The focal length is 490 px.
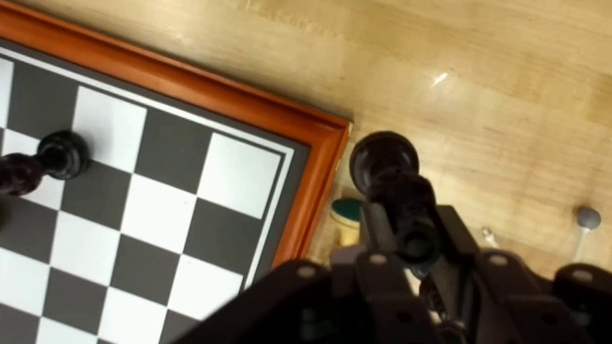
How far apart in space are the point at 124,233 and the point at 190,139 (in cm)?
7.4

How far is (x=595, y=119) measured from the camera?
26.3 centimetres

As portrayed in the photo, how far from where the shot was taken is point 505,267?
12.2 centimetres

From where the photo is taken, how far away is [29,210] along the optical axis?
304 mm

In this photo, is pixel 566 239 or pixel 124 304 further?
pixel 124 304

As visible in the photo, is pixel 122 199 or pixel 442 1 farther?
pixel 122 199

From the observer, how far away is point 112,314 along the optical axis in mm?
314

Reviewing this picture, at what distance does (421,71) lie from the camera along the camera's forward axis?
0.886ft

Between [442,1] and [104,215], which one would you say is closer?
[442,1]

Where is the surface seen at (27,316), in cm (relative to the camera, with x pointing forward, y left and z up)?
(32.4, 18.1, -9.4)

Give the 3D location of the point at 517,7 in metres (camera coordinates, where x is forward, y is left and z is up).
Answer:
(0.256, -0.111, 0.086)

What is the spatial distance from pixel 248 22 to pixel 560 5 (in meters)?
0.166

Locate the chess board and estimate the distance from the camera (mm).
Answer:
(96,67), 276 mm

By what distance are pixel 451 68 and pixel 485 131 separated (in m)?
0.040

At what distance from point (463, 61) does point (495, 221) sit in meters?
0.094

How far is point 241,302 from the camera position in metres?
0.107

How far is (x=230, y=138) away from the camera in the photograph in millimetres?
273

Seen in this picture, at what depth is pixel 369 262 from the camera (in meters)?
0.124
